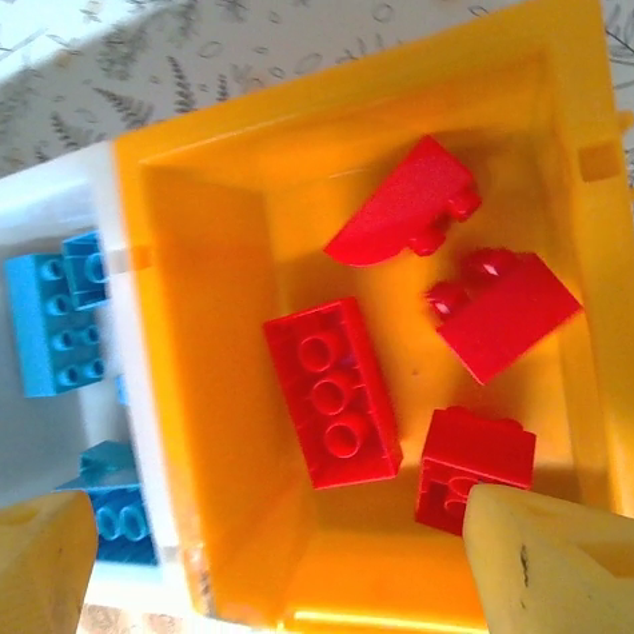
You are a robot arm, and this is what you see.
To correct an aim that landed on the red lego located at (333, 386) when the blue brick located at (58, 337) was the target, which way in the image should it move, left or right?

left

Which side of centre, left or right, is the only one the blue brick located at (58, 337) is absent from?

right

